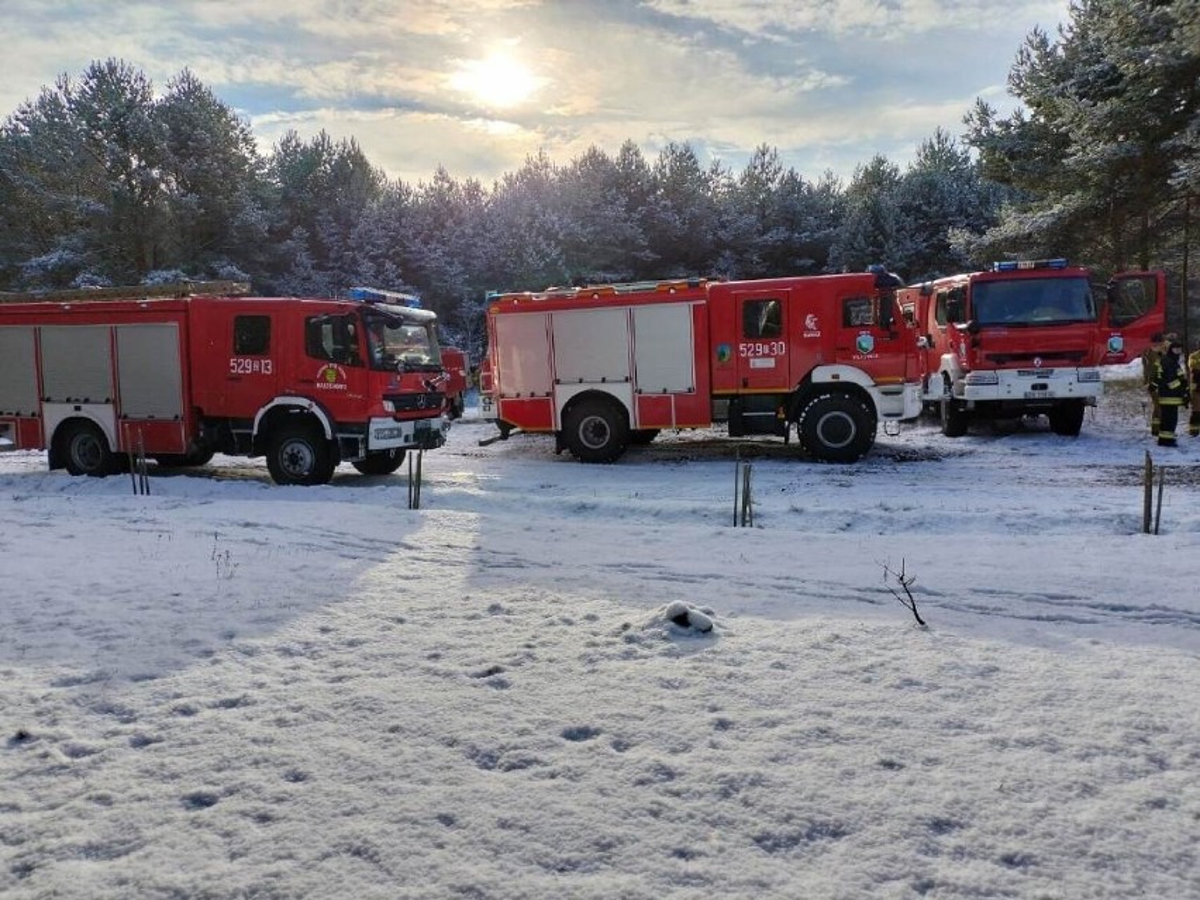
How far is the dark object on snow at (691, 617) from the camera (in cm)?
473.8
